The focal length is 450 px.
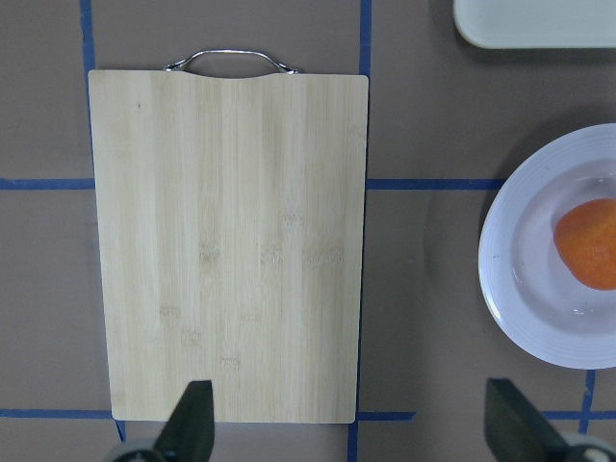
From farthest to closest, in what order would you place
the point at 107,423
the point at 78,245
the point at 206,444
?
1. the point at 107,423
2. the point at 78,245
3. the point at 206,444

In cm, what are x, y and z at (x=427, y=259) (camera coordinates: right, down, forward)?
(11.2, 2.5, 42.7)

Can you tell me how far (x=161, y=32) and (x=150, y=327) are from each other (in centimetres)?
27.0

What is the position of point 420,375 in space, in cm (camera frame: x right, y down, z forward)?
(11.0, 14.4, 44.9)

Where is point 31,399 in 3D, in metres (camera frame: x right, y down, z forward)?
(-0.286, 0.171, 0.455)

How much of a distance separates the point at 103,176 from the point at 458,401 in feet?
1.34

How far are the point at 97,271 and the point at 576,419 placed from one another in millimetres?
504

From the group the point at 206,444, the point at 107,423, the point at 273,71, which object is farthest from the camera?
the point at 107,423

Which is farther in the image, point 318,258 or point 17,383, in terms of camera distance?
point 17,383

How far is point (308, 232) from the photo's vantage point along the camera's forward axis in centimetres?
41.0

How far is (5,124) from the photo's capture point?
1.326 feet

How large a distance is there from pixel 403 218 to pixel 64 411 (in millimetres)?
396

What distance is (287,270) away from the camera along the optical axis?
417 mm

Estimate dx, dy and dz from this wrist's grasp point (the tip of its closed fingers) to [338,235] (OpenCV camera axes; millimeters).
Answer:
(13, -55, 251)

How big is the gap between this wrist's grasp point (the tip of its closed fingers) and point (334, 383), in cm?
29.4

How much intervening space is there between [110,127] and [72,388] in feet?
0.87

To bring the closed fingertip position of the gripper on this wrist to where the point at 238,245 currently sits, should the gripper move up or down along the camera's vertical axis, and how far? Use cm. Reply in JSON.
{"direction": "up", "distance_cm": 4.5}

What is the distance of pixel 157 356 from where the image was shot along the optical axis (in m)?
0.43

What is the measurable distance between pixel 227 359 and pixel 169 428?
326 mm

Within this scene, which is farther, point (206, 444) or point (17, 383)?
point (17, 383)

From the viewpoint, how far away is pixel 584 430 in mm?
462

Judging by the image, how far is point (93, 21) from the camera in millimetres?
388

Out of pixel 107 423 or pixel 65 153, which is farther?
pixel 107 423

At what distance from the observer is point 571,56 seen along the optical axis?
39.2 cm

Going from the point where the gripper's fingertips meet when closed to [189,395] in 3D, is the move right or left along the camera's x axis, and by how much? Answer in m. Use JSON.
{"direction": "left", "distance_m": 0.049}

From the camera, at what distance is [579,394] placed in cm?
45.4

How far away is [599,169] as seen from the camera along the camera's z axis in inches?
15.40
